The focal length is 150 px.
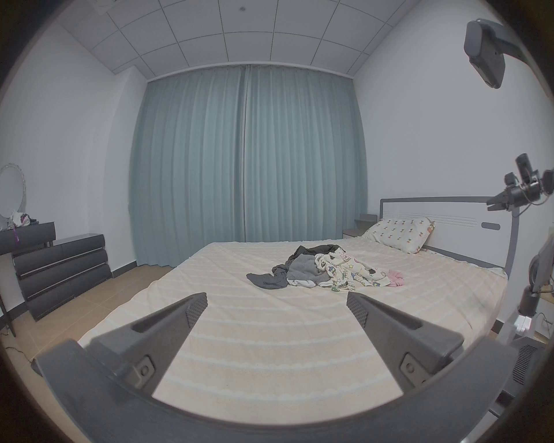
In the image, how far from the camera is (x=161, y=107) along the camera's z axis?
4.759 ft

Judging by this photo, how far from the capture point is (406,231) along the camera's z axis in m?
1.02

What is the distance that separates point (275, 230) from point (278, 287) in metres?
1.18

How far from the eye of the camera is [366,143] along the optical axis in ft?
5.80

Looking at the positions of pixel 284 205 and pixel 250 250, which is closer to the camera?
pixel 250 250

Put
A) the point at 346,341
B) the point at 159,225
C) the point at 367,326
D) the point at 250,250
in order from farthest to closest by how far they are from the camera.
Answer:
the point at 159,225
the point at 250,250
the point at 346,341
the point at 367,326

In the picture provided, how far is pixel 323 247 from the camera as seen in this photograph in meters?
0.89

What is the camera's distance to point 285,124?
167.6 cm

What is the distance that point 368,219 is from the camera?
5.765ft

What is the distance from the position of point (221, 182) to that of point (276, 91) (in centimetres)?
143.5

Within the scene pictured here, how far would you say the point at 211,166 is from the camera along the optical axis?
1636 mm

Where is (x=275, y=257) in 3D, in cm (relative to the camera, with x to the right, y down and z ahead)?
(-0.6, 25.3, 103.6)

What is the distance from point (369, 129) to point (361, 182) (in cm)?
75.4

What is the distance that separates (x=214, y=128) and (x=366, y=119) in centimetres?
204.8

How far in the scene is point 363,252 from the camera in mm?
1017

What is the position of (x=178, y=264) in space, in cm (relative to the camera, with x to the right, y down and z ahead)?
(-129.6, 56.9, 172.5)

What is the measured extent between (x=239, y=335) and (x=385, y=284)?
0.63 metres

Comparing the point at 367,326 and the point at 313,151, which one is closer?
the point at 367,326

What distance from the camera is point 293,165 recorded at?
173.6 cm

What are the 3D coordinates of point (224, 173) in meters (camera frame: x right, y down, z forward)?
(-0.607, -0.560, 1.661)

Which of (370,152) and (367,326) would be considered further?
(370,152)

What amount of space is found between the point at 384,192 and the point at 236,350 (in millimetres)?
2000

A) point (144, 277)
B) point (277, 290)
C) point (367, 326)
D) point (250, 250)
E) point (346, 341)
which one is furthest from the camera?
point (144, 277)
